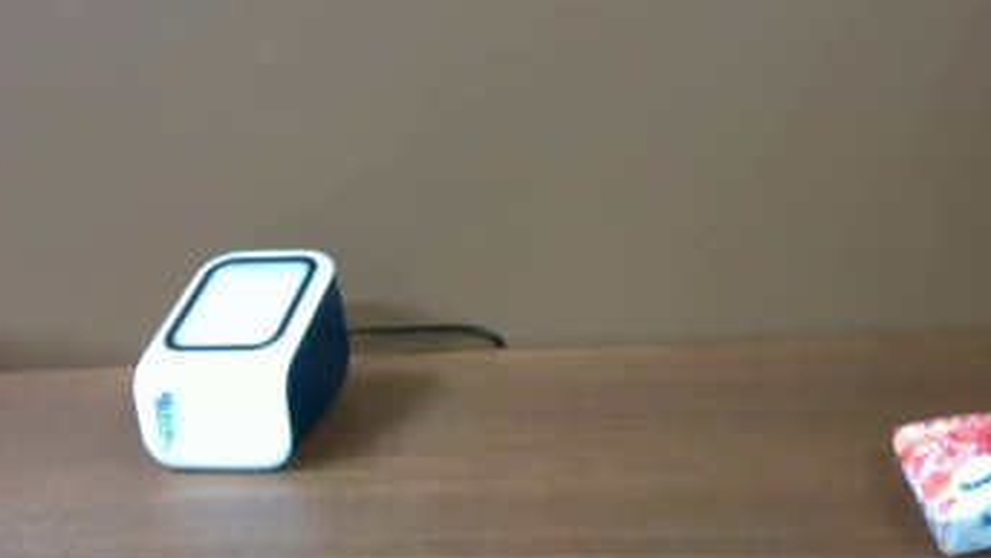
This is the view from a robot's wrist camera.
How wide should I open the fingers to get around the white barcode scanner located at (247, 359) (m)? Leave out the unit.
0.110
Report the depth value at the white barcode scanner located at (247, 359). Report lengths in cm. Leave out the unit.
49.9
